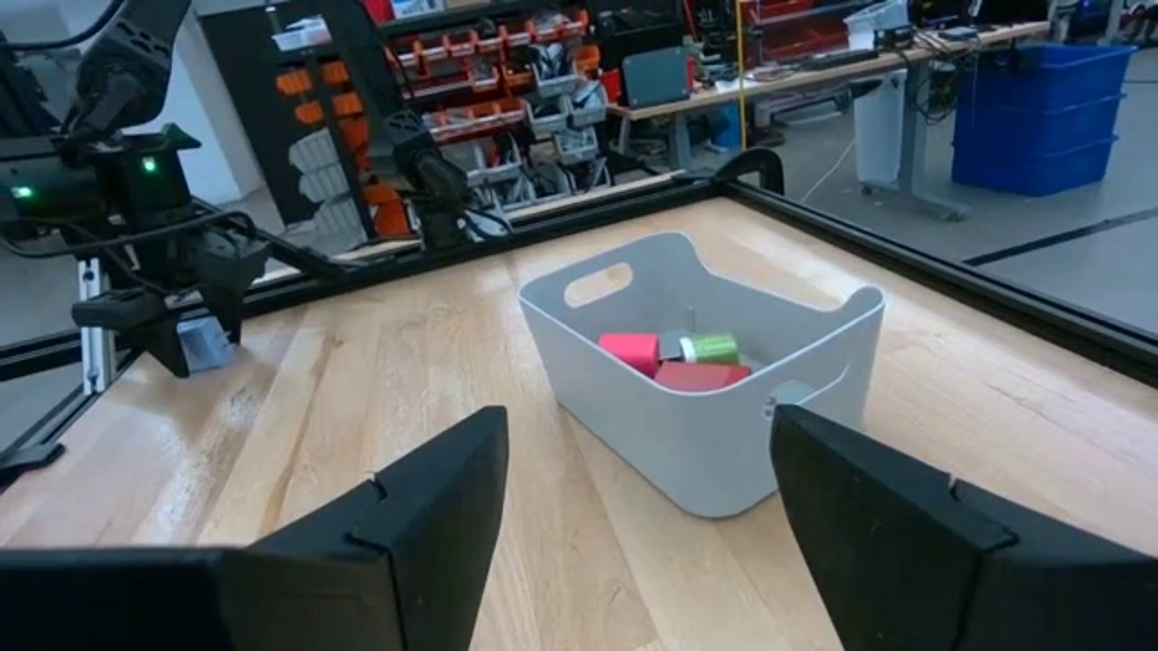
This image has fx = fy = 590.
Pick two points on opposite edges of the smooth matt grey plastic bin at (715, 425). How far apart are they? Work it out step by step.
Real size ≈ 19.7 cm
Opposite edges: (530, 330), (860, 421)
Size in the image = sqrt((860 - 530)^2 + (421 - 330)^2) = 342 px
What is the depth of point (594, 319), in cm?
42.9
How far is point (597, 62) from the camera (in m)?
2.335
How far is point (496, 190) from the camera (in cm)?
242.1
